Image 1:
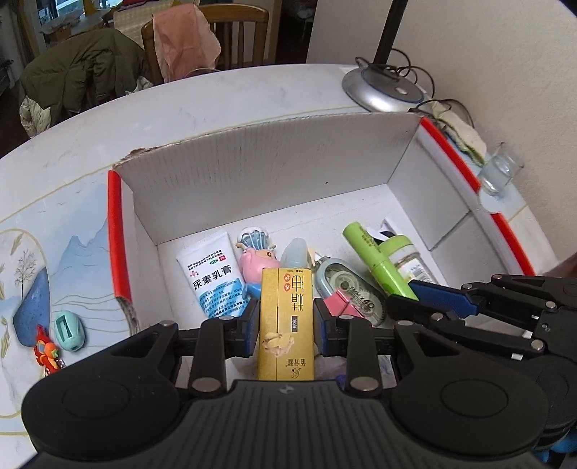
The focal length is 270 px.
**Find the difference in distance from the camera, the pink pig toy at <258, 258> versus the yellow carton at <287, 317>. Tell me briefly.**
That's about 7.5 cm.

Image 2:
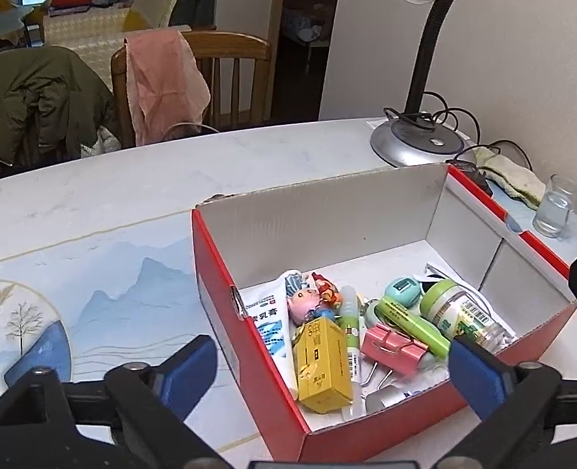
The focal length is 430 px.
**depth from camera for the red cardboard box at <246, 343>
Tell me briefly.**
The depth is 28.2 cm.

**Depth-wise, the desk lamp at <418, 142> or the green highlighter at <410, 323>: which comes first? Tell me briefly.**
The green highlighter is the nearer one.

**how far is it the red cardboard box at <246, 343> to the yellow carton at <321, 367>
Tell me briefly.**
They're about 7.4 cm apart.

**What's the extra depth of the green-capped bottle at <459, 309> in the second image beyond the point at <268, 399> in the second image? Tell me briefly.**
The green-capped bottle at <459, 309> in the second image is 11.1 cm farther back.

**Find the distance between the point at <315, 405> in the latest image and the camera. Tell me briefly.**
Maybe 32.1 cm.

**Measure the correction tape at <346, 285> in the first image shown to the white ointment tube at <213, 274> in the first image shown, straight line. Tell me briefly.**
Best guess: 11.6 cm.

